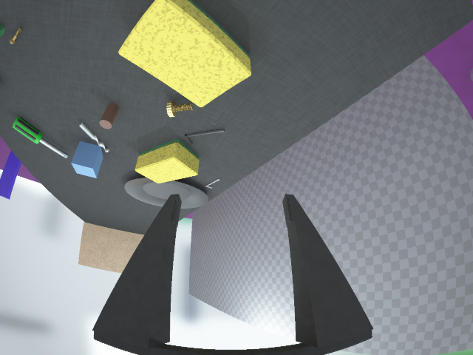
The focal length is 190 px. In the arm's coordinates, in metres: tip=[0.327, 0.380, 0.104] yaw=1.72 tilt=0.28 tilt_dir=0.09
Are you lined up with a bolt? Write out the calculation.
Bolt: at (175, 108)
Going straight down, the gripper lands at: (234, 79)
Offset right in the picture ≈ -0.068 m
Offset up in the picture ≈ -0.056 m
Picture right, in the arm's axes = (cos(yaw), sin(yaw)) = (cos(1.72), sin(1.72)) = (-0.149, 0.989)
Picture up, in the arm's axes = (-sin(yaw), cos(yaw)) = (-0.989, -0.149)
Move = offset right × picture right + offset up × picture up = -0.068 × (-0.149, 0.989) + (-0.056) × (-0.989, -0.149) = (0.066, -0.059) m
Goal = tip + move = (0.327, 0.380) + (0.066, -0.059) = (0.393, 0.321) m
Length of the move = √(0.066² + (-0.059)²) = 0.089 m
Lined up (within 0.02 m)? 0.089 ≥ 0.02, so no
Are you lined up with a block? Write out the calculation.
Block: at (87, 159)
Going straight down, the gripper lands at: (234, 79)
Offset right in the picture ≈ -0.257 m
Offset up in the picture ≈ -0.133 m
Picture right, in the arm's axes = (cos(yaw), sin(yaw)) = (cos(1.72), sin(1.72)) = (-0.149, 0.989)
Picture up, in the arm's axes = (-sin(yaw), cos(yaw)) = (-0.989, -0.149)
Move = offset right × picture right + offset up × picture up = -0.257 × (-0.149, 0.989) + (-0.133) × (-0.989, -0.149) = (0.170, -0.234) m
Goal = tip + move = (0.327, 0.380) + (0.170, -0.234) = (0.497, 0.146) m
Length of the move = √(0.170² + (-0.234)²) = 0.289 m
Lined up (within 0.02 m)? 0.289 ≥ 0.02, so no
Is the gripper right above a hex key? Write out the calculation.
Hex key: at (202, 133)
Going straight down, the gripper lands at: (234, 79)
Offset right in the picture ≈ -0.045 m
Offset up in the picture ≈ -0.115 m
Picture right, in the arm's axes = (cos(yaw), sin(yaw)) = (cos(1.72), sin(1.72)) = (-0.149, 0.989)
Picture up, in the arm's axes = (-sin(yaw), cos(yaw)) = (-0.989, -0.149)
Move = offset right × picture right + offset up × picture up = -0.045 × (-0.149, 0.989) + (-0.115) × (-0.989, -0.149) = (0.120, -0.027) m
Goal = tip + move = (0.327, 0.380) + (0.120, -0.027) = (0.447, 0.353) m
Length of the move = √(0.120² + (-0.027)²) = 0.123 m
Lined up (within 0.02 m)? 0.123 ≥ 0.02, so no
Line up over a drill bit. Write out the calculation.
Drill bit: at (92, 135)
Going straight down, the gripper lands at: (234, 79)
Offset right in the picture ≈ -0.231 m
Offset up in the picture ≈ -0.101 m
Picture right, in the arm's axes = (cos(yaw), sin(yaw)) = (cos(1.72), sin(1.72)) = (-0.149, 0.989)
Picture up, in the arm's axes = (-sin(yaw), cos(yaw)) = (-0.989, -0.149)
Move = offset right × picture right + offset up × picture up = -0.231 × (-0.149, 0.989) + (-0.101) × (-0.989, -0.149) = (0.134, -0.213) m
Goal = tip + move = (0.327, 0.380) + (0.134, -0.213) = (0.461, 0.167) m
Length of the move = √(0.134² + (-0.213)²) = 0.252 m
Already lined up (within 0.02 m)? 0.252 ≥ 0.02, so no
